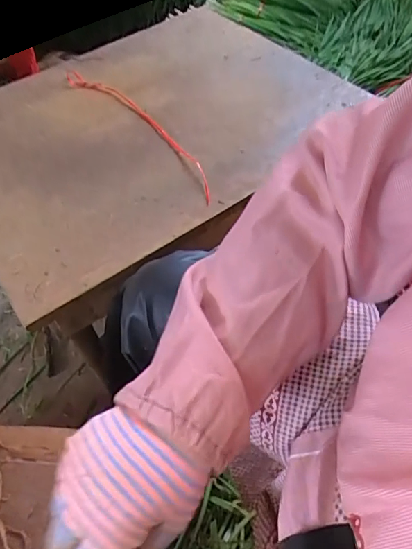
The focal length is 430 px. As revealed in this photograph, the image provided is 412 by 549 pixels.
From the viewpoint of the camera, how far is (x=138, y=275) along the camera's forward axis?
455 mm

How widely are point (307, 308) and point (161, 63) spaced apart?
53.8 centimetres

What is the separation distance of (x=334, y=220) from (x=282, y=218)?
1.35 inches

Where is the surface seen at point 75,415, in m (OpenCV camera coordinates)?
(-0.247, 0.268, 0.809)

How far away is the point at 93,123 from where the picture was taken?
2.059 ft

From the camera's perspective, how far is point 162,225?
20.22 inches

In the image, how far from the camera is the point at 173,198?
534mm

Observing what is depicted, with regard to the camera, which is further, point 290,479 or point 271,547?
point 271,547

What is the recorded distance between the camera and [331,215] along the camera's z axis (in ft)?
0.91

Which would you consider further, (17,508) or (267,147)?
(267,147)

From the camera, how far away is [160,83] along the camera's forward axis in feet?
2.19

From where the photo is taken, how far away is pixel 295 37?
1.15 meters

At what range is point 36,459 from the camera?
0.41m

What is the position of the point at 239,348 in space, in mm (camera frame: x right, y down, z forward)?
(21, 46, 268)

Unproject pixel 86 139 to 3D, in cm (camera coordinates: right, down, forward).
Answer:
(-17.0, -19.2, 60.7)

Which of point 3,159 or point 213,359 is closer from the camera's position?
point 213,359

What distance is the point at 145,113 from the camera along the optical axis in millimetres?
633

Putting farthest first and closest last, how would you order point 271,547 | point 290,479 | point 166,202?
point 166,202 → point 271,547 → point 290,479

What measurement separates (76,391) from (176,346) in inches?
24.56

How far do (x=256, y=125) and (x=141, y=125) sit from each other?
0.17 meters

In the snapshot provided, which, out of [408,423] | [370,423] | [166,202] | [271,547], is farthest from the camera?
[166,202]

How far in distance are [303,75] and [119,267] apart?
42.1 centimetres

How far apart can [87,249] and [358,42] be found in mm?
1010
